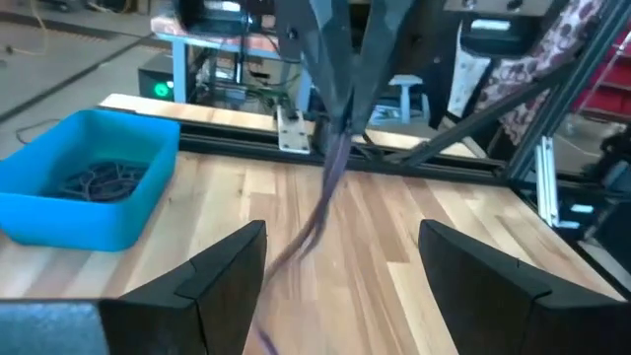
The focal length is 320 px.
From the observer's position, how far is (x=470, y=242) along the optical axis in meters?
0.086

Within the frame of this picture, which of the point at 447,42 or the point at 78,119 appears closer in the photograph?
the point at 447,42

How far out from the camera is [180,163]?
46.4 centimetres

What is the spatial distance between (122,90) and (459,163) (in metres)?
2.928

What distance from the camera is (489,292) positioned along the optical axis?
0.231ft

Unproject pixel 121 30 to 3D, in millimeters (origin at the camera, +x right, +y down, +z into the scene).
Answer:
(-2463, -1888, 3974)

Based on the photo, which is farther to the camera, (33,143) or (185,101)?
(185,101)

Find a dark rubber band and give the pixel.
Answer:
(325, 198)

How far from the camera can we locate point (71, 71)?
2.772 metres

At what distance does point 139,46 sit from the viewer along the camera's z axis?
369.2 cm

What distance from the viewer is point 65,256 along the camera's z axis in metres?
0.300

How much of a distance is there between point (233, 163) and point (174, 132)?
0.107 meters

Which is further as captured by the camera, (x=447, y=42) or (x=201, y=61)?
(x=201, y=61)

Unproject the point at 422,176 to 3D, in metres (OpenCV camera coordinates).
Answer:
(0.187, -0.007, 0.570)

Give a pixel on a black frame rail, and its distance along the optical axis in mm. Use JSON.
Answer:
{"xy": [266, 149], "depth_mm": 512}

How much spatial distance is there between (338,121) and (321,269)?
27.2 cm

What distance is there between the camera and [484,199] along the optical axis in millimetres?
551

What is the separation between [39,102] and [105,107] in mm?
2410

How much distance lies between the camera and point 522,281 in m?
0.064
